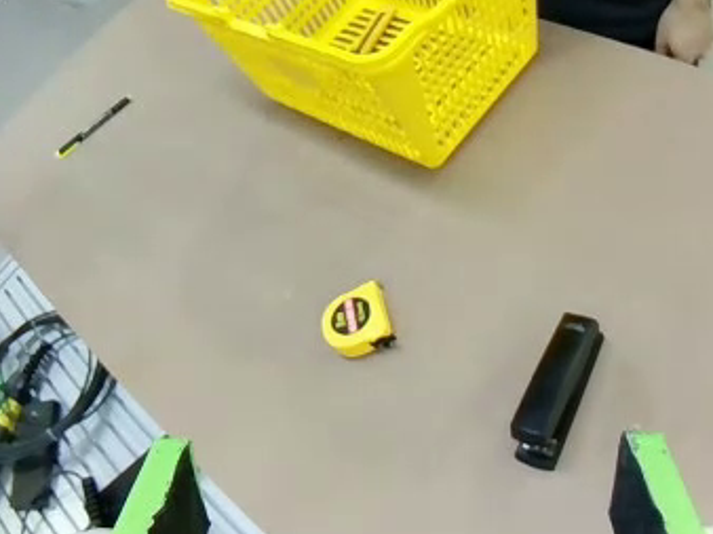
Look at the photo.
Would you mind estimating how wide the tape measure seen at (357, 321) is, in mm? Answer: ~61 mm
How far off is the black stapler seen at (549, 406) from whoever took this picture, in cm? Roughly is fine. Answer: ~54 cm
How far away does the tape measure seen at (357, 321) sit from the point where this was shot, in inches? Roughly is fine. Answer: ~26 in
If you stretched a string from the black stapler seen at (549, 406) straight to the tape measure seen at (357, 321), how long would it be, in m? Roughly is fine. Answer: ~0.19 m
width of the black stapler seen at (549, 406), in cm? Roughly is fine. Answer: ~4 cm
